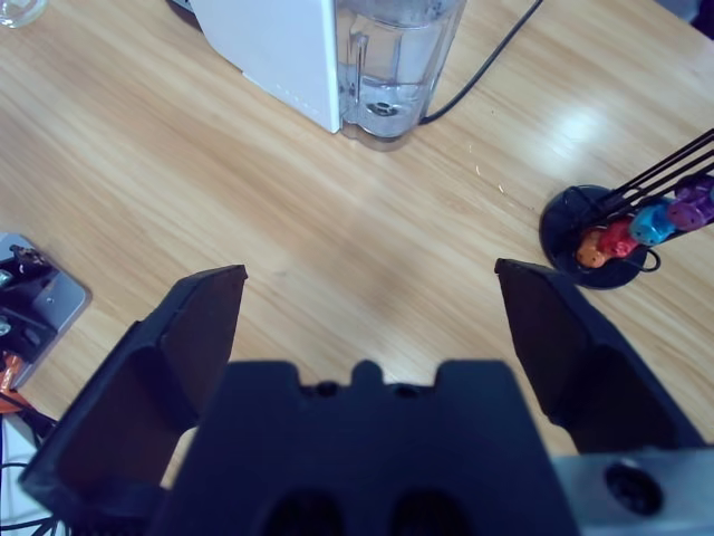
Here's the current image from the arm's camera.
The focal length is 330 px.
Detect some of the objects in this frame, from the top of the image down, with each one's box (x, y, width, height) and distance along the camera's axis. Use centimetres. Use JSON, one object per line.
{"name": "clear glass", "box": [337, 0, 128, 141], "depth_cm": 23.6}
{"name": "white coffee machine", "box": [190, 0, 275, 143], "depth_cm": 26.1}
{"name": "black capsule holder stand", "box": [540, 128, 174, 161], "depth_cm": 33.8}
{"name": "colorful coffee capsule", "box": [629, 200, 47, 47], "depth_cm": 23.6}
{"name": "colorful coffee capsule", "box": [598, 217, 41, 41], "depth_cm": 27.1}
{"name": "colorful coffee capsule", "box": [576, 228, 36, 40], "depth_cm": 30.0}

